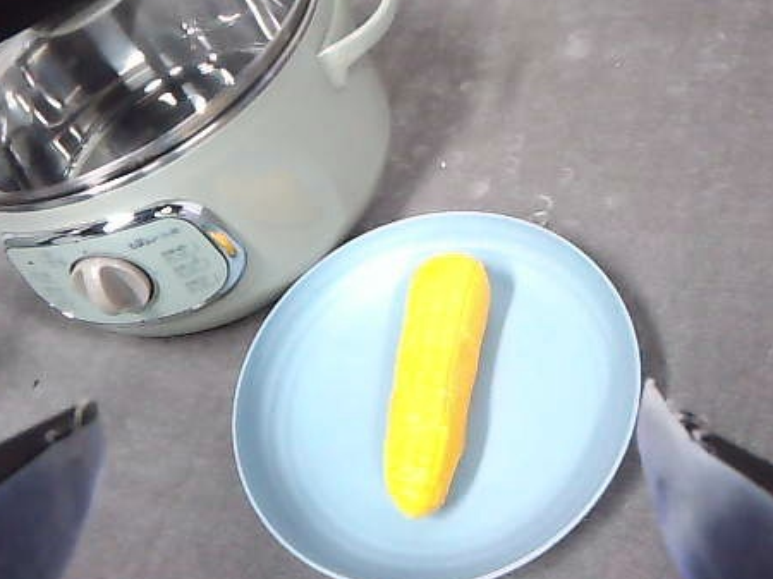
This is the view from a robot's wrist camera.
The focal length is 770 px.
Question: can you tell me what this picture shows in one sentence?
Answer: a gripper is positioned over a yellow corn cob on a light blue plate, with a pale green electric cooking pot beside it on a grey surface.

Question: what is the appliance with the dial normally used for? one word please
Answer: cooking

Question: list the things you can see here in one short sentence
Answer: there's a light blue plate, a yellow corn cob, a pale green electric pot with a dial, and two gripper fingers on a grey surface.

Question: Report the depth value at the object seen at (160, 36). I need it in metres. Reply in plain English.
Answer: 0.518 m from the camera.

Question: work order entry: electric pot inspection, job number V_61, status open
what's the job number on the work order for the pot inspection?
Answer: job number V_61

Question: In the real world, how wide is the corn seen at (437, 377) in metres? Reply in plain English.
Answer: Somewhere near 0.038 m.

